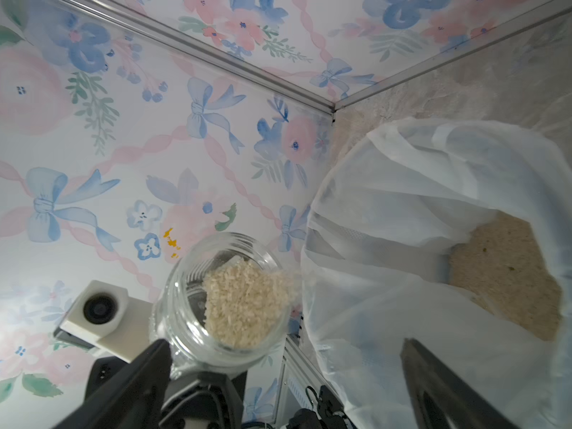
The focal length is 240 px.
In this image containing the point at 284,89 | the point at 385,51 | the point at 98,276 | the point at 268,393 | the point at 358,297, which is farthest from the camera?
the point at 268,393

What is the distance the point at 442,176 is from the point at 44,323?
0.762 metres

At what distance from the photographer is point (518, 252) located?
30.1 cm

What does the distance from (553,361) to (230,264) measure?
17.6 cm

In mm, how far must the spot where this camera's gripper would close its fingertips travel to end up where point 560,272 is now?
132

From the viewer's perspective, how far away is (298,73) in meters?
0.659

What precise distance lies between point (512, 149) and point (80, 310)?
0.959 feet

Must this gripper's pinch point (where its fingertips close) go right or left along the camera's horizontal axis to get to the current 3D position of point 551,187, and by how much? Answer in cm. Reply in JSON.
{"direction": "right", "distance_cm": 13.7}

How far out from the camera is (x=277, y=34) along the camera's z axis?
535 millimetres

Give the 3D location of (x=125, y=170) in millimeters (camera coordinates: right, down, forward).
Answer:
(-374, -96, 570)

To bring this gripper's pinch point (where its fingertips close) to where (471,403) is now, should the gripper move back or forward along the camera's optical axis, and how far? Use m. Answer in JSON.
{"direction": "back", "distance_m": 0.033}

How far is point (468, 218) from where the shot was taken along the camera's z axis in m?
0.321

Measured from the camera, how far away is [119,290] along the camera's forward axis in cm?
19.0

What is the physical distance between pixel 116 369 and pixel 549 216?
0.332m

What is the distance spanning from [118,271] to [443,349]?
65.3 centimetres

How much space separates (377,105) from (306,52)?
212 millimetres

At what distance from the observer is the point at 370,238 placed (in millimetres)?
313

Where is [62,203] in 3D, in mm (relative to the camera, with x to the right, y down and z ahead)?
(-474, -21, 519)

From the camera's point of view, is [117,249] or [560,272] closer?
[560,272]

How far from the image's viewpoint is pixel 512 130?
0.491 feet

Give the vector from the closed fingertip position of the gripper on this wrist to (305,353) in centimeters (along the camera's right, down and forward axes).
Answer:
(5.9, 34.4, 63.5)

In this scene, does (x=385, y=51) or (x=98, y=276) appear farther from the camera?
(x=98, y=276)

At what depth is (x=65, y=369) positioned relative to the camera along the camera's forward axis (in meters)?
0.547

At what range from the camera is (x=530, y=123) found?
334 millimetres

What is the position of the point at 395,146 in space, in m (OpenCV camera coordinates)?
(0.095, -0.055, 0.207)

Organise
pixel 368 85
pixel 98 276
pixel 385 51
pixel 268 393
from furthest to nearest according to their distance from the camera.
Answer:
pixel 268 393 → pixel 368 85 → pixel 98 276 → pixel 385 51
